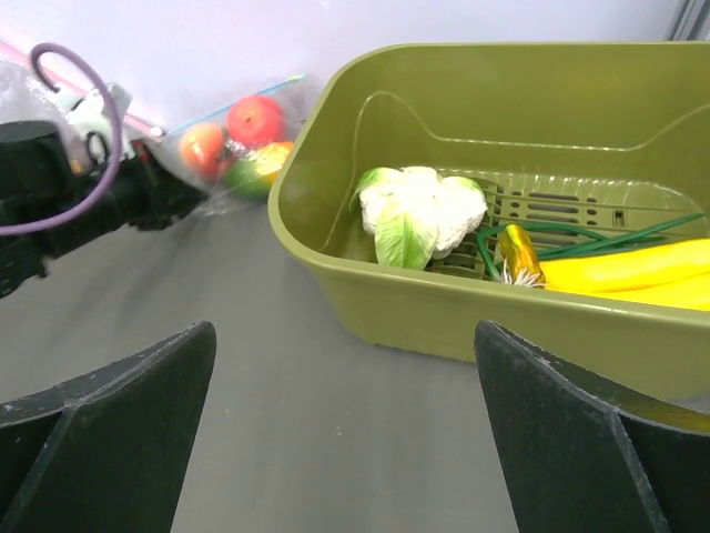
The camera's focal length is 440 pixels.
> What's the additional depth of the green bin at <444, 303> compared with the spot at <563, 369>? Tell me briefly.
Close to 185 mm.
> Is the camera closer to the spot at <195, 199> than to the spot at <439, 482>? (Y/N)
N.
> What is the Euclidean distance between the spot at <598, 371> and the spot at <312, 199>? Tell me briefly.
Around 268 mm.
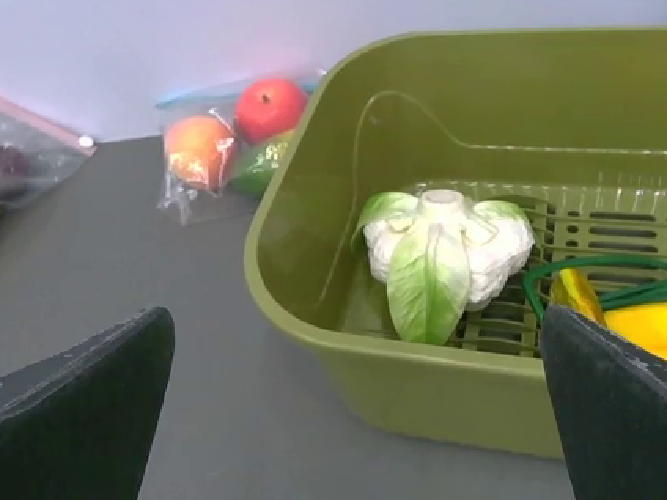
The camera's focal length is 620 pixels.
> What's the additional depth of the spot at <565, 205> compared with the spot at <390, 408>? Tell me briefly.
Close to 131 mm.
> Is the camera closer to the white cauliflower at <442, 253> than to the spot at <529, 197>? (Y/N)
Y.
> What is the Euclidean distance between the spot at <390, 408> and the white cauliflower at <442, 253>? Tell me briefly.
Around 104 mm.
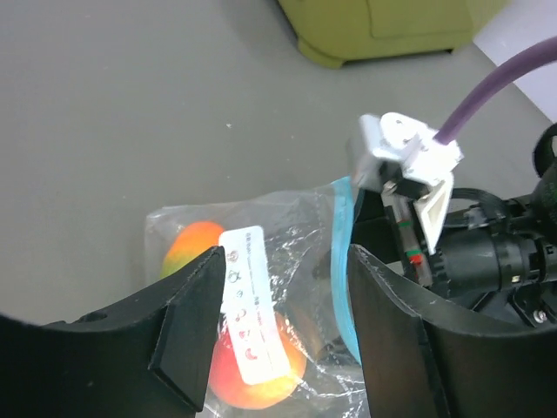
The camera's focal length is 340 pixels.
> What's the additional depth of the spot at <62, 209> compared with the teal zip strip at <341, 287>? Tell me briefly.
Close to 91 mm.
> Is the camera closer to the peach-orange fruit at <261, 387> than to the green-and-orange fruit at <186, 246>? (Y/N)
Y.
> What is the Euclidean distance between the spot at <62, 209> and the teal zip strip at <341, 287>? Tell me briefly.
Around 267 mm.
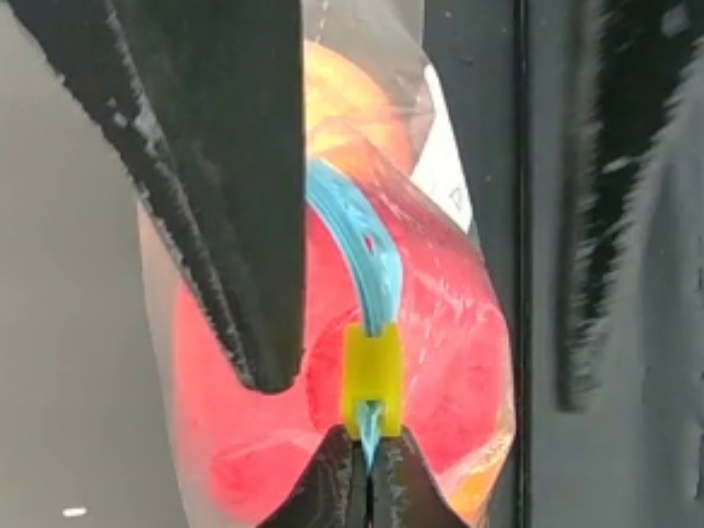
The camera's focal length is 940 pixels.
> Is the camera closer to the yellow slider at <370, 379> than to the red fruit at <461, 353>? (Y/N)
Y.
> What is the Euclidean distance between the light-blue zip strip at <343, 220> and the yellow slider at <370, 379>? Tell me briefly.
Around 33 mm.
